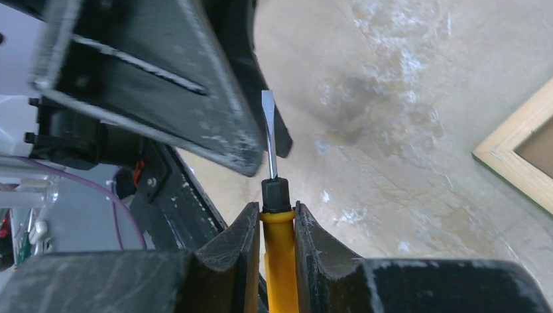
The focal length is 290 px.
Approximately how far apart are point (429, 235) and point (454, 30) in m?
0.156

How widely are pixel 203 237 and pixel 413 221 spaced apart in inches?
9.73

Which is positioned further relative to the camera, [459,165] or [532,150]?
[459,165]

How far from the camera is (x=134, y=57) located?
111 mm

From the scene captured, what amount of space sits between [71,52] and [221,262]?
0.090 m

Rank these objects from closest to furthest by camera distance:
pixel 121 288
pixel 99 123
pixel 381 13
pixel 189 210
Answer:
pixel 121 288 → pixel 381 13 → pixel 189 210 → pixel 99 123

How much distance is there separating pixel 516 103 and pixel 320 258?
19.3 cm

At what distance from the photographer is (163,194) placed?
0.422 meters

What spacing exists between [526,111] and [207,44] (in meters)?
0.184

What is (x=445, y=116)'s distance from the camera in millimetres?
210

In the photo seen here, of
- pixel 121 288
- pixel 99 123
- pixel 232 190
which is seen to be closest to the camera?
pixel 121 288

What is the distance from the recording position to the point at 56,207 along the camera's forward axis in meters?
0.701

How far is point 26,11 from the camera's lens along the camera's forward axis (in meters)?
0.162

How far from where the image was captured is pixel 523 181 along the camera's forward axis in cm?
16.1

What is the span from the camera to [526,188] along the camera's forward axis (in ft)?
0.525

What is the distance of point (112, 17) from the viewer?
10.9 cm

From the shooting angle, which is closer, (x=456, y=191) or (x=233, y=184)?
(x=456, y=191)

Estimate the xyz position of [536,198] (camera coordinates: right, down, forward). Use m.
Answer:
(0.146, 0.024, 0.157)

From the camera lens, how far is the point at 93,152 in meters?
0.398

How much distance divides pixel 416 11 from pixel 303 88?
0.118 meters

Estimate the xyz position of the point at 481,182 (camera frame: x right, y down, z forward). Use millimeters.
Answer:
(139, 18, 190)

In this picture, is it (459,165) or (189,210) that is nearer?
(459,165)

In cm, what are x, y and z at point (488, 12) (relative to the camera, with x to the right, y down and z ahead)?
(15.3, -10.3, 20.3)
